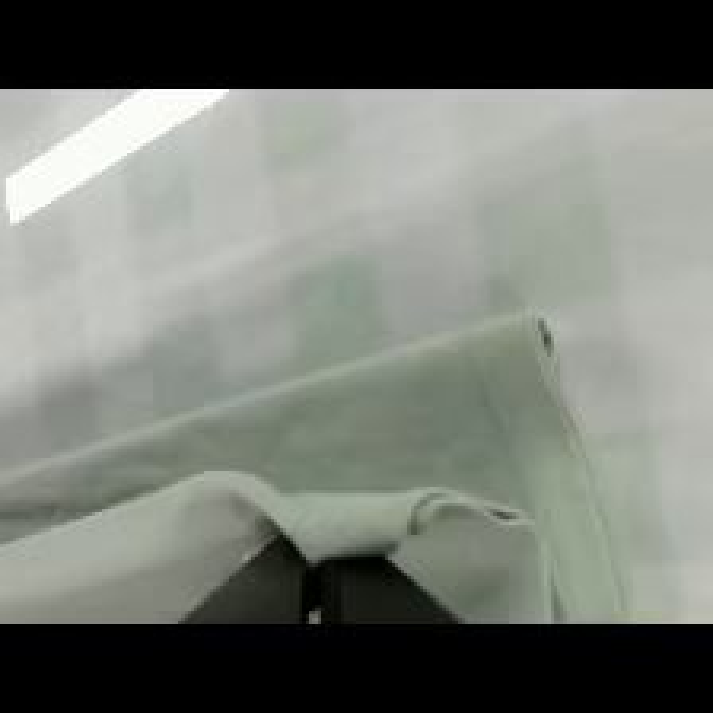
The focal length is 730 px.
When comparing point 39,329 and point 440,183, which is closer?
point 440,183

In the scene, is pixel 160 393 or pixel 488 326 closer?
pixel 488 326

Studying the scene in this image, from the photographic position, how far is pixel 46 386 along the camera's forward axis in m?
0.370

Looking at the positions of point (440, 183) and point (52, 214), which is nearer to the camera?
point (440, 183)

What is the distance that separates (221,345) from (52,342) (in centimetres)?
10.9

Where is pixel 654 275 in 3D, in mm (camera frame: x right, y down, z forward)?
(102, -36, 217)

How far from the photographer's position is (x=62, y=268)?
0.363 meters

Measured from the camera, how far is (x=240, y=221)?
30.2 cm

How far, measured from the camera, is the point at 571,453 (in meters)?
0.228

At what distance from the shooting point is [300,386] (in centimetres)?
28.3

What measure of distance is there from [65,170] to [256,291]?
135 millimetres

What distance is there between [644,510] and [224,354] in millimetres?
170

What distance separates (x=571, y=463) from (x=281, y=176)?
0.155 meters

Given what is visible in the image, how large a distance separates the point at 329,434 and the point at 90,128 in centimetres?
19.7

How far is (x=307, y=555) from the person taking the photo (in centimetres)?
16.5

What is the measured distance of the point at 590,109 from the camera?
226 mm

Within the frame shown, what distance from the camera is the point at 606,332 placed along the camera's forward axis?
224mm

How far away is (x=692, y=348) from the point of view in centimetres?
21.2

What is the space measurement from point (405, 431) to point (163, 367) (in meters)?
0.124

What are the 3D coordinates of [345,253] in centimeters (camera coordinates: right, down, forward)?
(1.3, -5.4, 27.4)

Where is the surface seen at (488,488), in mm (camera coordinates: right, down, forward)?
(60, 31, 243)
